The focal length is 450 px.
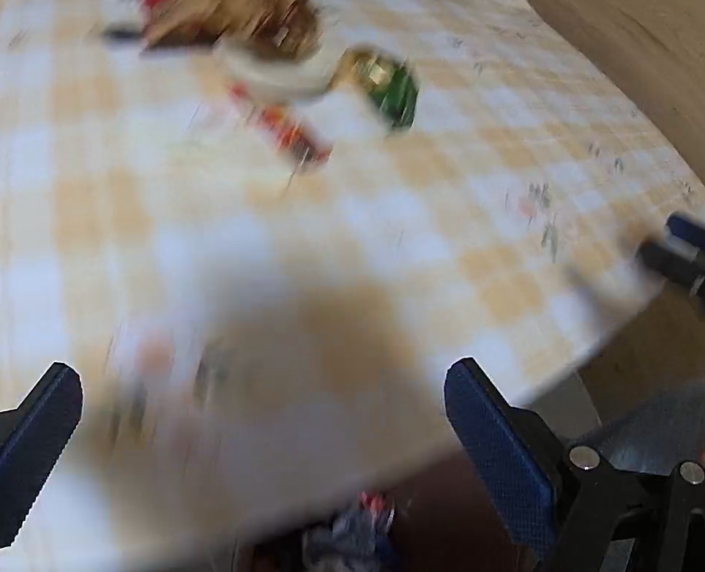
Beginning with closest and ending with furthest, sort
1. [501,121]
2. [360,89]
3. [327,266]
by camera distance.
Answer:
[327,266] < [360,89] < [501,121]

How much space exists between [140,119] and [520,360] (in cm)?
26.8

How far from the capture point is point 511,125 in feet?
1.230

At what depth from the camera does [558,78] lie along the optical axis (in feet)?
1.626

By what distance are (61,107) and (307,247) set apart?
0.614 ft

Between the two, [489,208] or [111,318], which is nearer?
[111,318]

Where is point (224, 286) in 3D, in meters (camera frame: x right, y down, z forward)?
(-0.060, 0.001, 0.205)

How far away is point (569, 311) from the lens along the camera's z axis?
272 millimetres

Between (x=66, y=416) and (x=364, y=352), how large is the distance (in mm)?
142

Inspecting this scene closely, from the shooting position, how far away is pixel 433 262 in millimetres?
255

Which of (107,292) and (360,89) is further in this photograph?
(360,89)

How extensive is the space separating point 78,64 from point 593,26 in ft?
2.737

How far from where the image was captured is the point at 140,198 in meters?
0.215

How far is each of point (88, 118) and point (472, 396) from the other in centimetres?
26.6

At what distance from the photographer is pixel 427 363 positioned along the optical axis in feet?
0.720

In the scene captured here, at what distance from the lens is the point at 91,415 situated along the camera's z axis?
155mm

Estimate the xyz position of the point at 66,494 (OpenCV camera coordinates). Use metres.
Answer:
(-0.104, 0.085, 0.135)

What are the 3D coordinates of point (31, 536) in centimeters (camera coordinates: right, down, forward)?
(-11.4, 10.2, 12.0)

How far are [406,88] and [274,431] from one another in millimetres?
240

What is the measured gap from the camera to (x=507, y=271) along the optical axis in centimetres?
27.2

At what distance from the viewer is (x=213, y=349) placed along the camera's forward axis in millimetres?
188

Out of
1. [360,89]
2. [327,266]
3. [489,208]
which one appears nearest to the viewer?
[327,266]

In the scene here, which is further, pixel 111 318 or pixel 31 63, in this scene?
pixel 31 63
